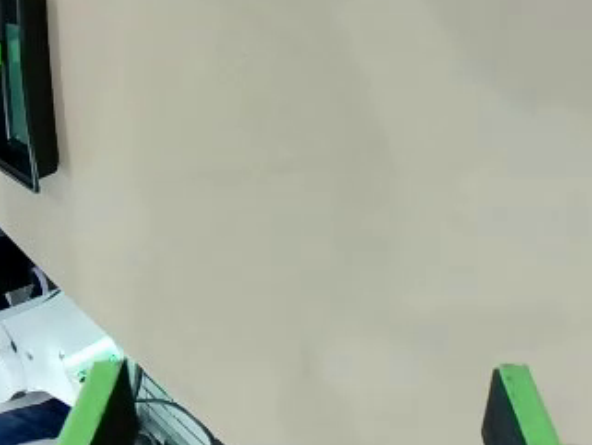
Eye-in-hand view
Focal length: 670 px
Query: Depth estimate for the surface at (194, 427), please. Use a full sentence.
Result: The surface at (194, 427) has a depth from the camera of 33.0 inches.
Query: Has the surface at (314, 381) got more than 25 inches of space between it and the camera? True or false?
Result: False.
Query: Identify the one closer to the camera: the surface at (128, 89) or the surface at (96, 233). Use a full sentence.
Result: Of the two, the surface at (128, 89) and the surface at (96, 233), the one nearest the camera is the surface at (128, 89).
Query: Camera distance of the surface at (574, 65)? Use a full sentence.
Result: The surface at (574, 65) sits 8.6 inches from the camera.
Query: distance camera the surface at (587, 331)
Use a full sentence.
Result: The surface at (587, 331) sits 9.6 inches from the camera.
